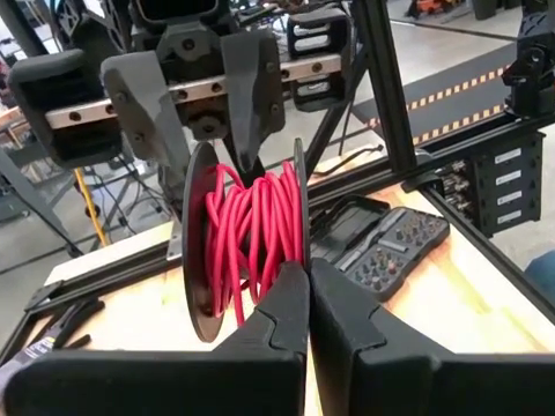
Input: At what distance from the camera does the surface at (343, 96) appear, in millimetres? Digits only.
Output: 237
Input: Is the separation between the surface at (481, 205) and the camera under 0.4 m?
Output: no
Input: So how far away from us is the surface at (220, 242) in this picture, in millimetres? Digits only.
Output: 122
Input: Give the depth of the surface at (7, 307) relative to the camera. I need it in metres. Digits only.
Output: 2.542
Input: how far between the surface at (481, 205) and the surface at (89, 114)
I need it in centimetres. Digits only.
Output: 67.9
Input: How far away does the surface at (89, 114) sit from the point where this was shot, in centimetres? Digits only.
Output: 20.4
